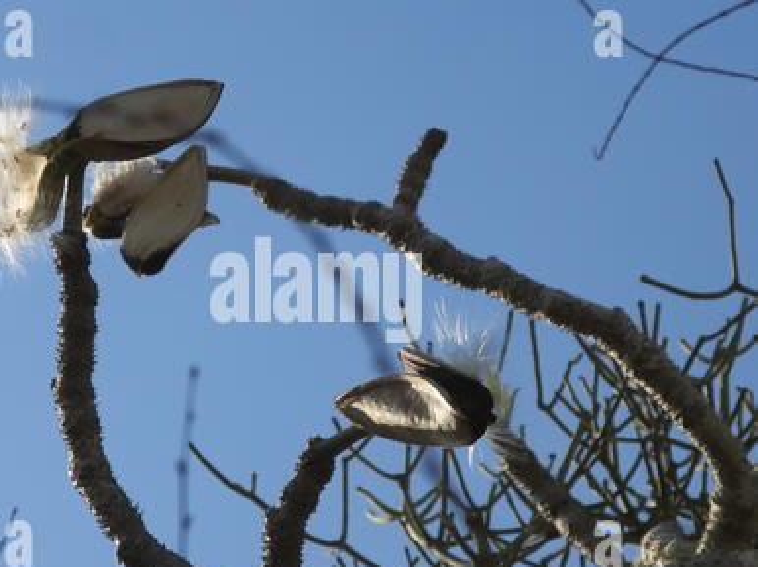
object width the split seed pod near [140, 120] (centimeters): 5.0
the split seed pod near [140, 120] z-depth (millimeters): 1744
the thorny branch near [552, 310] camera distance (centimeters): 157.4
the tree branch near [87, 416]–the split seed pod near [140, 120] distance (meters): 0.272
